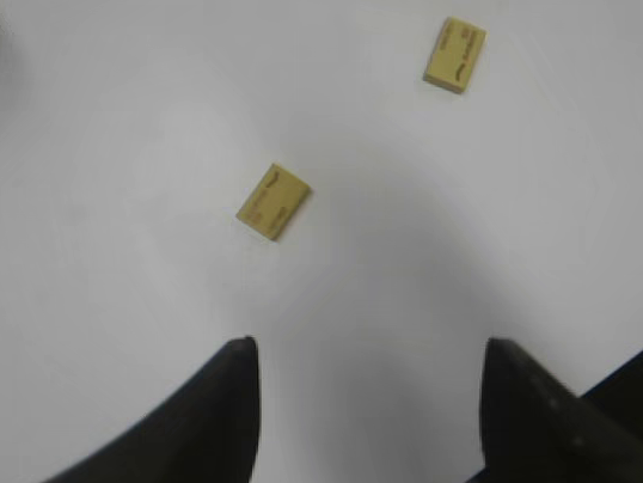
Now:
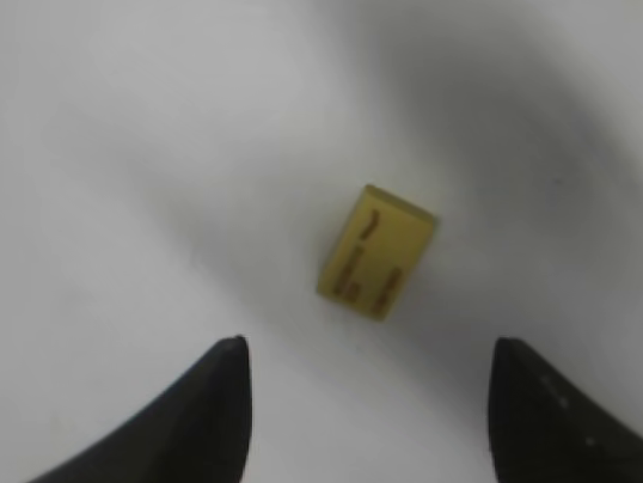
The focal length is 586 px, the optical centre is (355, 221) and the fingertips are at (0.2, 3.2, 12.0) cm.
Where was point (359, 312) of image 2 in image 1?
[260, 232]
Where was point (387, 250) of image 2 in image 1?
[280, 195]
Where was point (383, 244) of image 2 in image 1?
[278, 191]
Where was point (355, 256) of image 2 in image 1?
[261, 196]
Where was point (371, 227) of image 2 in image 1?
[273, 181]
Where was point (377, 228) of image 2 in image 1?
[276, 182]
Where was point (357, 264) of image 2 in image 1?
[262, 202]
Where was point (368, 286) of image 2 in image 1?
[266, 215]
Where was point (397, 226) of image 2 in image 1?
[288, 183]
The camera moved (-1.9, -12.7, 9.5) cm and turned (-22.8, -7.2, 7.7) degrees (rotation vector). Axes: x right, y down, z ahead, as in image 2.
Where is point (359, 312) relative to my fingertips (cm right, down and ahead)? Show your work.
Match in image 1: (260, 232)
Lens distortion: small
Without the rotation = (260, 232) rotated by (22.8, 7.2, -7.7) degrees = (317, -2)
Disparity in y = -2 - 312 = -314 px
Pixels from centre = -2 - 221 = -223 px
Depth = (focal length * move down - pixels from centre * move ahead) / disparity = (586 * (-12.7) - (-223) * 9.5) / (-314) = (-7442.2 - (-2118.5)) / (-314) = -5323.7 / (-314) = 17.0 cm
Right of the camera = (x - centre x) * depth / focal length = (359 - 355) * 17.0 / 586 = 0.1 cm
Down from the camera = (y - centre y) * depth / focal length = (312 - 221) * 17.0 / 586 = 2.6 cm
Offset = (right, down, depth) - fingertips = (0.1, 2.6, 17.0) - (0.2, 3.2, 12.0) = (-0.1, -0.6, 5.0) cm
Between the fingers? no
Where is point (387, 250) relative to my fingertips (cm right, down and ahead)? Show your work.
Match in image 1: (280, 195)
Lens distortion: small
Without the rotation = (280, 195) rotated by (22.8, 7.2, -7.7) degrees = (331, -48)
Disparity in y = -48 - 250 = -298 px
Pixels from centre = -48 - 221 = -269 px
Depth = (focal length * move down - pixels from centre * move ahead) / disparity = (586 * (-12.7) - (-269) * 9.5) / (-298) = (-7442.2 - (-2555.5)) / (-298) = -4886.7 / (-298) = 16.4 cm
Right of the camera = (x - centre x) * depth / focal length = (387 - 355) * 16.4 / 586 = 0.9 cm
Down from the camera = (y - centre y) * depth / focal length = (250 - 221) * 16.4 / 586 = 0.8 cm
Offset = (right, down, depth) - fingertips = (0.9, 0.8, 16.4) - (0.2, 3.2, 12.0) = (0.7, -2.4, 4.4) cm
Between the fingers? no
